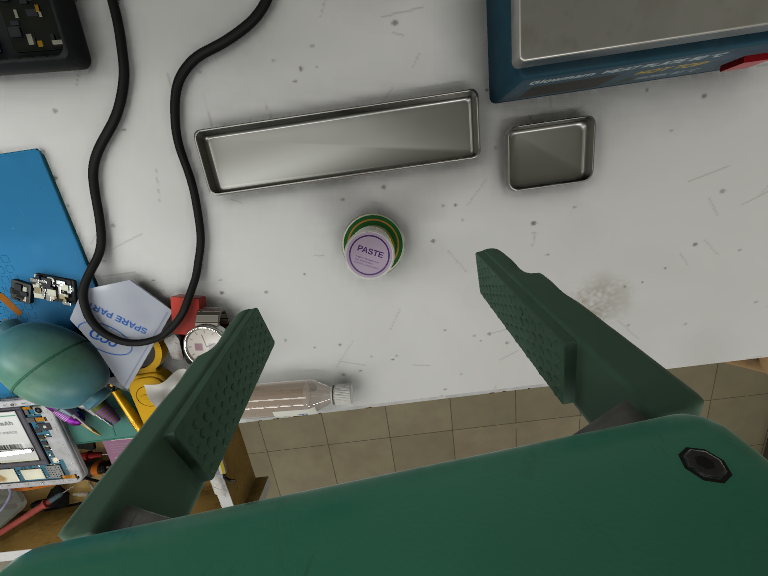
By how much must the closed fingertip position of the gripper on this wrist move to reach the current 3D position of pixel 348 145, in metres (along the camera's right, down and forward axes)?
(-0.023, -0.125, 0.106)

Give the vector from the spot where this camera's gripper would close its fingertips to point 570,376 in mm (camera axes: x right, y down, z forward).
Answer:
(56, 17, -66)

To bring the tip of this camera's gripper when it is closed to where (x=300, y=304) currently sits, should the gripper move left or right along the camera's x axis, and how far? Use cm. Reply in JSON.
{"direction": "left", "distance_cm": 7.4}

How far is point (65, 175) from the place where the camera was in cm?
25.9

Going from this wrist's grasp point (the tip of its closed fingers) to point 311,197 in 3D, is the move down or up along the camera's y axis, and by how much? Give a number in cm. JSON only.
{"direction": "up", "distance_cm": 8.5}

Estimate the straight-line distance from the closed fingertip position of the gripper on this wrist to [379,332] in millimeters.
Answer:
161

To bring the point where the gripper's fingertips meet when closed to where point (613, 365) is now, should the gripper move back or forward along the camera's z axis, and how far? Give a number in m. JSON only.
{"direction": "back", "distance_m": 0.081}

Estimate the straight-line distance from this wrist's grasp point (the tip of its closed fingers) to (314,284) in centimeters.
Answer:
15.4

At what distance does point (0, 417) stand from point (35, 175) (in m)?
0.258

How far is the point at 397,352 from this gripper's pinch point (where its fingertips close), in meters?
0.174

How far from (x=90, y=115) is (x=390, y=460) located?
1.392 meters

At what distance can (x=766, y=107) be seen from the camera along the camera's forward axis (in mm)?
249

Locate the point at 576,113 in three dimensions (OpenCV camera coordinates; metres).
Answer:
(0.158, -0.143, 0.249)

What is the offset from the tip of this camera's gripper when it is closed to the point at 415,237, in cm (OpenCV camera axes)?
(3.6, -5.2, 13.0)

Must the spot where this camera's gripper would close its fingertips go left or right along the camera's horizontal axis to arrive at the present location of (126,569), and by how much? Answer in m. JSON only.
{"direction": "left", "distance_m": 0.029}

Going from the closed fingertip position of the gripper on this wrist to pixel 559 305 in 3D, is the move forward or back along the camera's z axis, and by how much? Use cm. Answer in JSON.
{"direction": "back", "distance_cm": 5.8}

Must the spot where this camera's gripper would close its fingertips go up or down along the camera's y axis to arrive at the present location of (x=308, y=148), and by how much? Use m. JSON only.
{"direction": "up", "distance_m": 0.122}

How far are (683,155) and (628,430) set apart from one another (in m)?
0.337

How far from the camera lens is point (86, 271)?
267mm

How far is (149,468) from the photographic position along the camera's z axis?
77 mm
